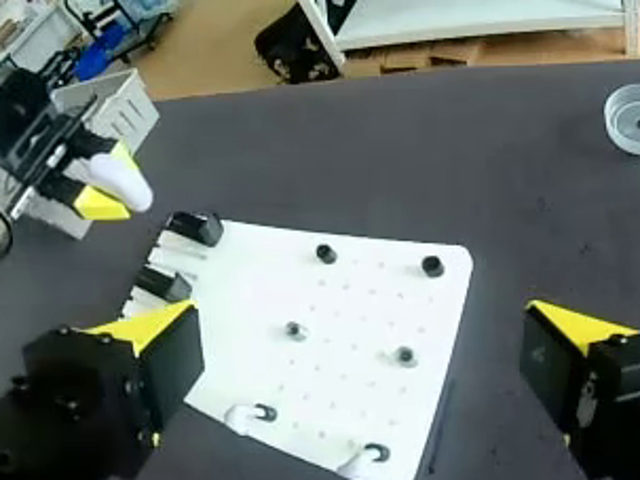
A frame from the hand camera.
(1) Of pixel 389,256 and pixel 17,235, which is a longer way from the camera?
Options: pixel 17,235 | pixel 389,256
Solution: pixel 17,235
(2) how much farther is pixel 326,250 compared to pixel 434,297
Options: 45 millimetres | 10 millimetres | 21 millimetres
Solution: 45 millimetres
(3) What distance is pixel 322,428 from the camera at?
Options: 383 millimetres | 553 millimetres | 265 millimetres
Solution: 265 millimetres
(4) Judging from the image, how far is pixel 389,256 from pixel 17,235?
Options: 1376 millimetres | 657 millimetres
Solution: 657 millimetres
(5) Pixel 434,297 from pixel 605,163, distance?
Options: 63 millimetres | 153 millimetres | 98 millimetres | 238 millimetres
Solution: 153 millimetres
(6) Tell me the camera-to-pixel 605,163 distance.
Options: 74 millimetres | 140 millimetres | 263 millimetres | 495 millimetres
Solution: 263 millimetres
